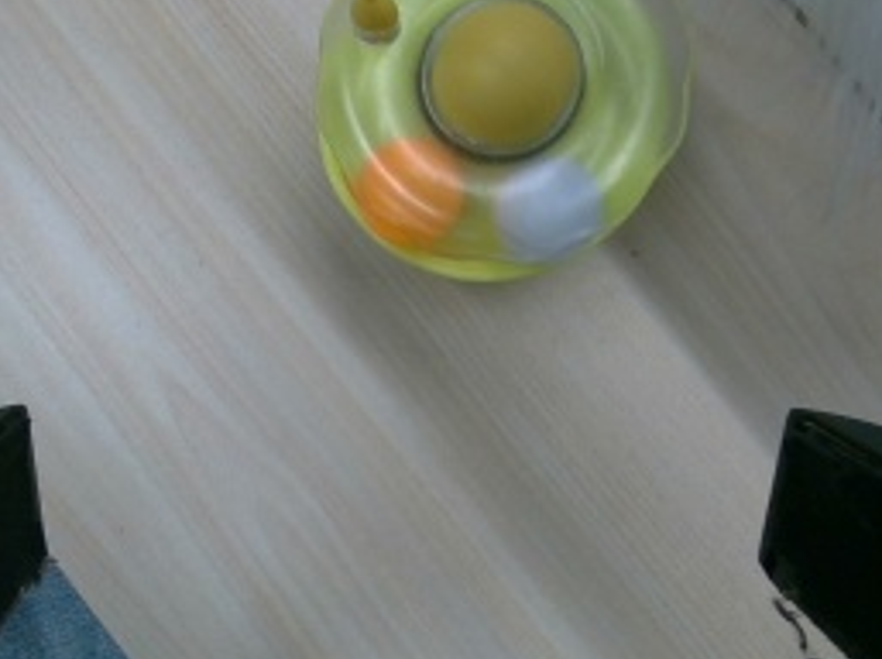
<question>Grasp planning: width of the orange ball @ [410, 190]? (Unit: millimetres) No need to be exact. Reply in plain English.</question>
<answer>Just about 26 millimetres.</answer>
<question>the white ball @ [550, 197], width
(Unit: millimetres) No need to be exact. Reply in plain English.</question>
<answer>About 23 millimetres across.</answer>
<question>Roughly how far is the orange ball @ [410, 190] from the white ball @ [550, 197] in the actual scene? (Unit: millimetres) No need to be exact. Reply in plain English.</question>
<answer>That's roughly 32 millimetres.</answer>
